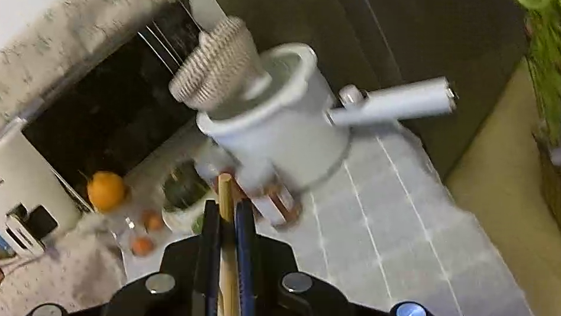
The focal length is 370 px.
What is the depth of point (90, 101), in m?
0.748
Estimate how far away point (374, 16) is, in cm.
59.6
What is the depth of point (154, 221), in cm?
79.3
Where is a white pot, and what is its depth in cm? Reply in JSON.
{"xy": [282, 127], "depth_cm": 56.3}
